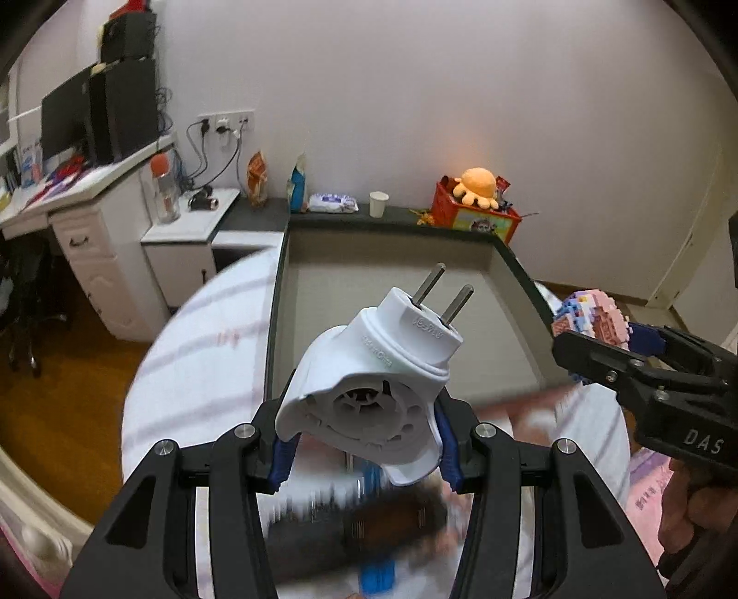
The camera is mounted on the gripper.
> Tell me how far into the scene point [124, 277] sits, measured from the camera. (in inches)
28.2 in
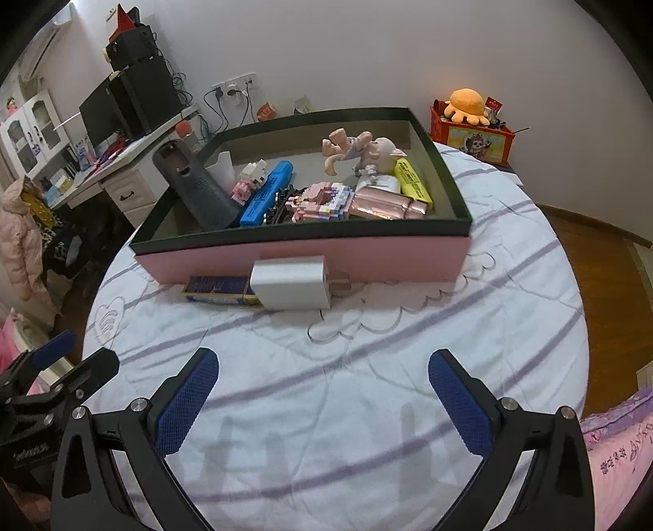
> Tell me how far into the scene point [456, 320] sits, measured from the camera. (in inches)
6.1 in
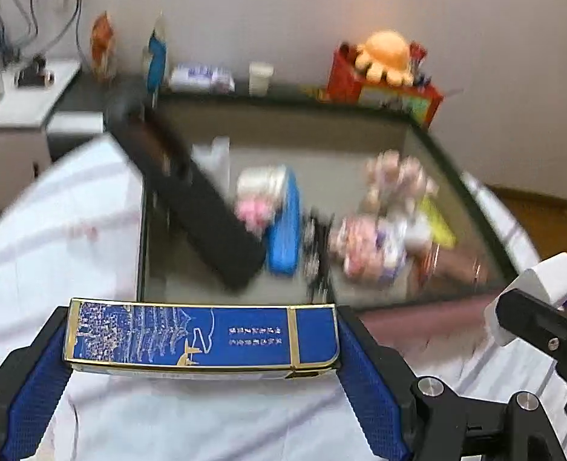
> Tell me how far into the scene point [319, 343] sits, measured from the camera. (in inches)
4.1 in
